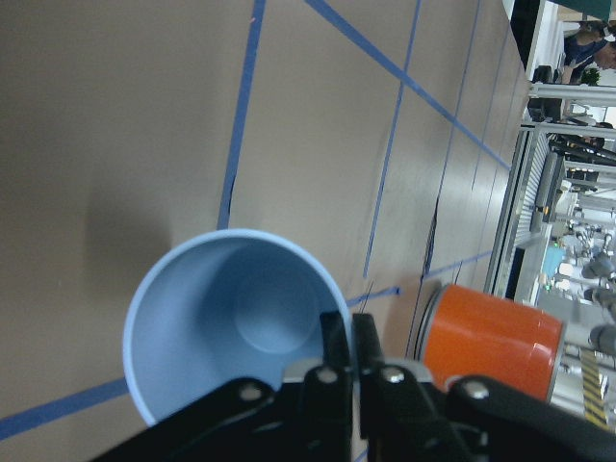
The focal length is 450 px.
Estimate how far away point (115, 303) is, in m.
0.222
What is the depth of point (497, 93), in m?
0.883
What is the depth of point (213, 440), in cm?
9.1
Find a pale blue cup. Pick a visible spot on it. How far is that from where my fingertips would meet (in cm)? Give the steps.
Where the fingertips would meet: at (348, 338), depth: about 15.9 cm
Pale blue cup: at (227, 308), depth: about 20.9 cm
Ahead = object depth - fingertip depth = 20.9 - 15.9 = 5.0 cm
Right of the fingertips: about -5.2 cm
Down from the fingertips: about -0.2 cm
Straight-line distance = sqrt(ahead^2 + right^2 + down^2) = sqrt(5.0^2 + (-5.2)^2 + (-0.2)^2) = 7.2 cm
